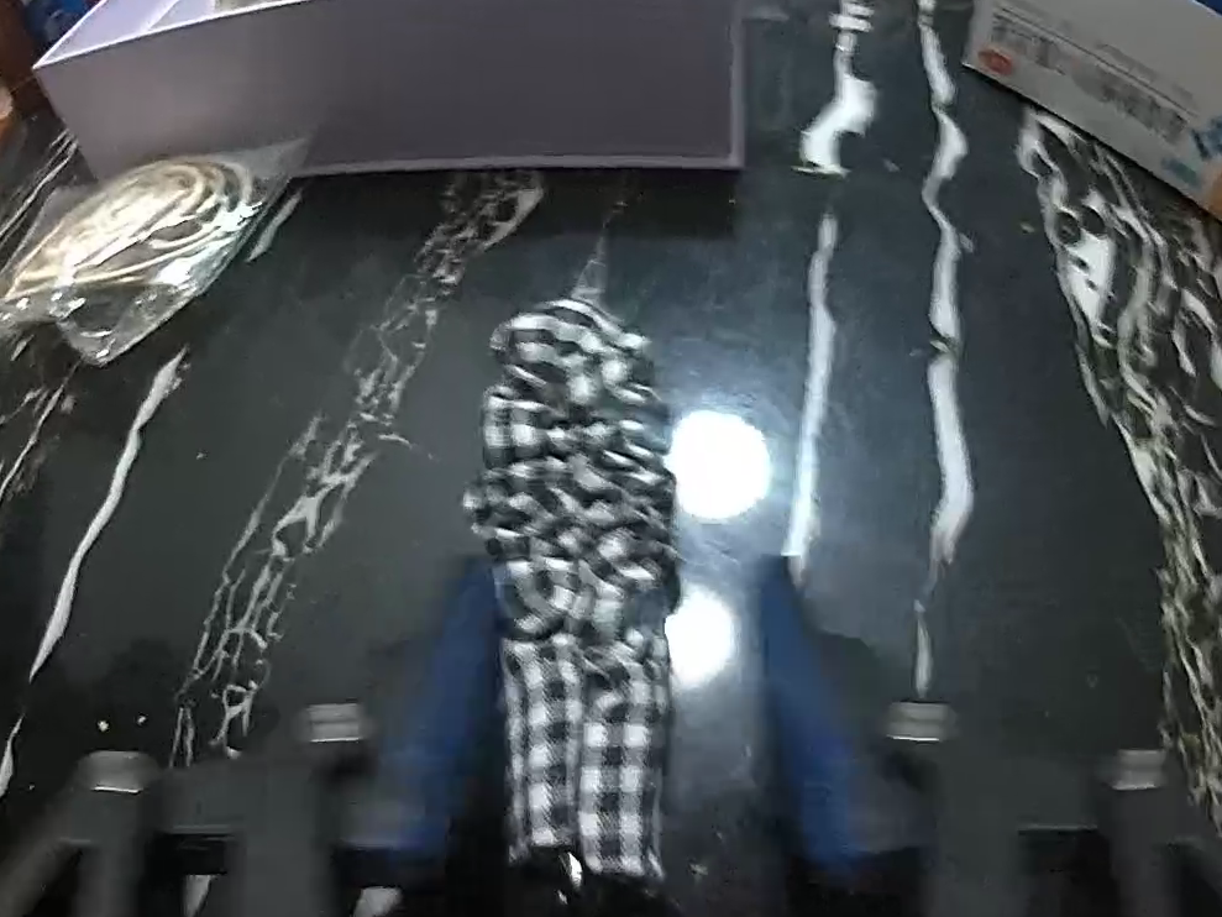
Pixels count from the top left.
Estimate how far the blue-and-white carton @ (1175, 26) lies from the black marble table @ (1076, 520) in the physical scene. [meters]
Around 0.140 m, point to point.
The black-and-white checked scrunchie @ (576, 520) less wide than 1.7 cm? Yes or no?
no
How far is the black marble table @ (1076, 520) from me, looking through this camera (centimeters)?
Its depth is about 13.0 cm.
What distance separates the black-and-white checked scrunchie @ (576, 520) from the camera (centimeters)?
The depth is 11.4 cm.
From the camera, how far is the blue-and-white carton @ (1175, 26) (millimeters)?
It's roughly 152 mm from the lens.
